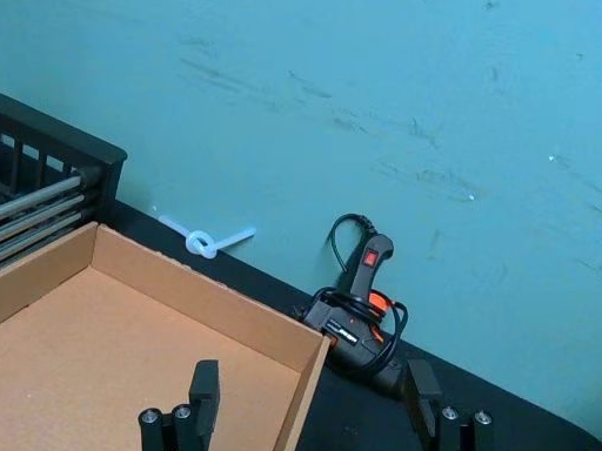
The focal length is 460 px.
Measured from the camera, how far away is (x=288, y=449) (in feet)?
0.784

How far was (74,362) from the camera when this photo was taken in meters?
0.284

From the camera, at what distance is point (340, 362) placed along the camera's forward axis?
35.0cm

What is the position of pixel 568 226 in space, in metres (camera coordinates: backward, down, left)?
(-0.350, 0.000, -0.202)

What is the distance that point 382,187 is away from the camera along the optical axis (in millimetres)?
384

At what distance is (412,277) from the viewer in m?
0.402

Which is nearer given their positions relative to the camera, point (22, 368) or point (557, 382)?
point (22, 368)

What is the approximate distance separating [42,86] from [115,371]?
31.7 centimetres

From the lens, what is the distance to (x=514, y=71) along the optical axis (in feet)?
1.076

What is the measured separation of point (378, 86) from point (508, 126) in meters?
0.101

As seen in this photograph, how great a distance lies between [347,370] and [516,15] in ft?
0.918

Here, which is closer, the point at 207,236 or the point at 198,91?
the point at 198,91

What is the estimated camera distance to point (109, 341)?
30.9 centimetres

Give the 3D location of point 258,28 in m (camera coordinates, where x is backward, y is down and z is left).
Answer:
(-0.374, -0.158, 0.035)

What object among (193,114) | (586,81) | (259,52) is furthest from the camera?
(193,114)

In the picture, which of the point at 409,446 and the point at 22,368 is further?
the point at 409,446

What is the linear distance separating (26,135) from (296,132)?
211 millimetres

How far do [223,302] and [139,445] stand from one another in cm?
11.8

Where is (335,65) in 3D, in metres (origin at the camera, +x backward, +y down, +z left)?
(-0.364, -0.125, -0.027)

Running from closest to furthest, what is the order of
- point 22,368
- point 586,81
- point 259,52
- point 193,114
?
point 22,368
point 586,81
point 259,52
point 193,114

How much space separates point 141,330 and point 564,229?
323 millimetres

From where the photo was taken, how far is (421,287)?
40.2 centimetres

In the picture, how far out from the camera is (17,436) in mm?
233
